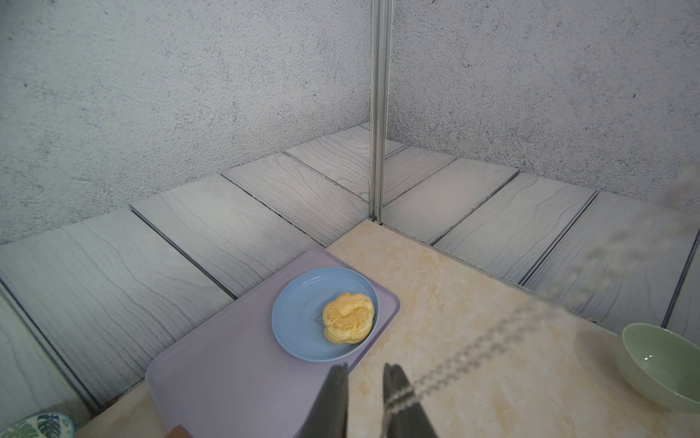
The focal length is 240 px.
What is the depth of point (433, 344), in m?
0.425
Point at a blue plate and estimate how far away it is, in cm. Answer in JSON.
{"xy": [317, 286], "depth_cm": 50.6}
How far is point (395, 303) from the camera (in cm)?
48.8
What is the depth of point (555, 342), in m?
0.429
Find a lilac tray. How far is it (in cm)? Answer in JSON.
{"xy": [229, 387], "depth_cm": 36.9}
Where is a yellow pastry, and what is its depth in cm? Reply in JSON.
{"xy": [348, 314], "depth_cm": 42.7}
